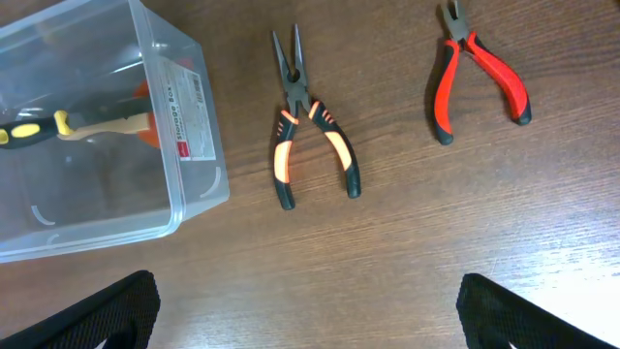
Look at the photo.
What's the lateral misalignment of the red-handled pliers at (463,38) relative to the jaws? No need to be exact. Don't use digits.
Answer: one hundred twenty-two millimetres right
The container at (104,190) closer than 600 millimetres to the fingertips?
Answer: yes
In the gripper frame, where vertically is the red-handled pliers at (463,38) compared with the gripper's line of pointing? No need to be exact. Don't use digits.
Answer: sixty-six millimetres up
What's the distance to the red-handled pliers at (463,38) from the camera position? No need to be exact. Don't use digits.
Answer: two hundred forty-six millimetres
